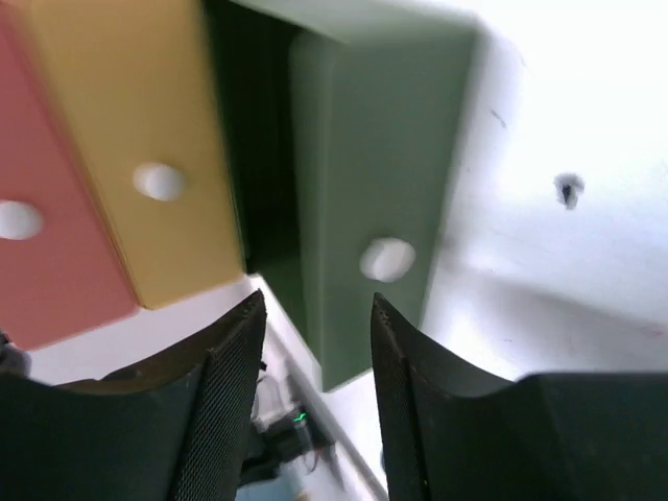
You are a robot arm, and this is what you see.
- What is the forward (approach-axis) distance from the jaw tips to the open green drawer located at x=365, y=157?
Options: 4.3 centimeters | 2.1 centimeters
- 4.3 centimeters
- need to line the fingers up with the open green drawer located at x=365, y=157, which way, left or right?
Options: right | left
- right
